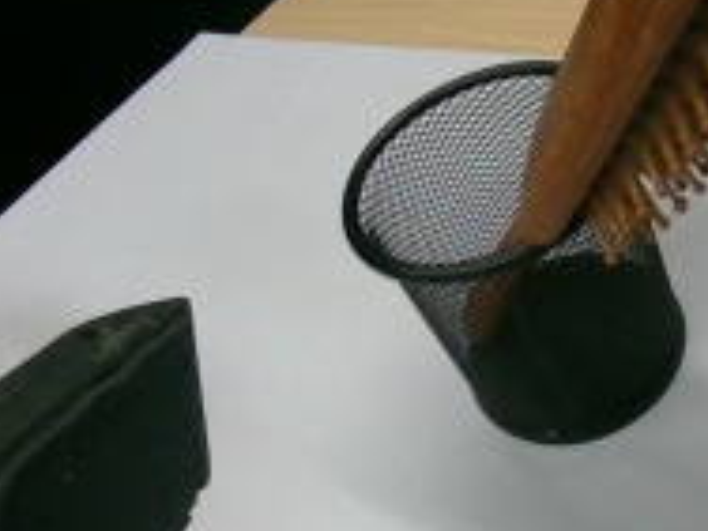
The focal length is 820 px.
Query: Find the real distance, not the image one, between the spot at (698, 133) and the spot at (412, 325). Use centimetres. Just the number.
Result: 21.0
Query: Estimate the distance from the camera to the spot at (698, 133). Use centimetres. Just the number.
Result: 14.5
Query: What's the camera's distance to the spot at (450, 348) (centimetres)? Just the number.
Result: 26.3
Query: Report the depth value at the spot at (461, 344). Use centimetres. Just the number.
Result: 25.0
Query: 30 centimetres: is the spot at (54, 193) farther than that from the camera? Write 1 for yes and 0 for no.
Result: 1
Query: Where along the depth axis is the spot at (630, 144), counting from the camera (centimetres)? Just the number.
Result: 15.9
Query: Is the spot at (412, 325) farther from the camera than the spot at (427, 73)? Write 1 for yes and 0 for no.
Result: 0
